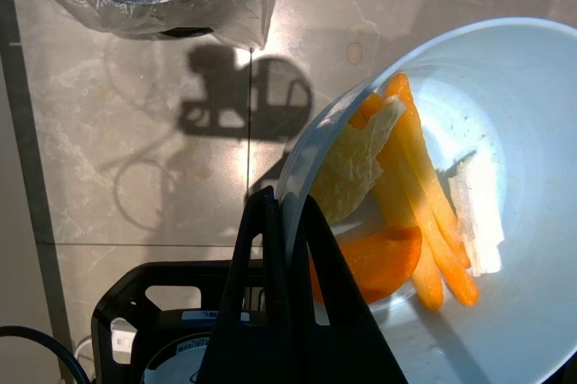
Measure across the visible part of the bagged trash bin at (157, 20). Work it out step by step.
True size ≈ 21.3 cm
Edges: (78, 20), (269, 20)
Size in pixels = 269 - 78 = 191 px
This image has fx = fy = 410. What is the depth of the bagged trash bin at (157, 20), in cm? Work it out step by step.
Depth = focal length × true size / size in pixels = 410 × 21.3 / 191 = 45.7 cm
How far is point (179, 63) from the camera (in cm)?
65.5
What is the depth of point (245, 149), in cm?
71.2
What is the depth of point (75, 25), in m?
0.64
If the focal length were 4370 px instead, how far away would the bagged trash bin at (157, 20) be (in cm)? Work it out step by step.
Depth = focal length × true size / size in pixels = 4370 × 21.3 / 191 = 487.3 cm
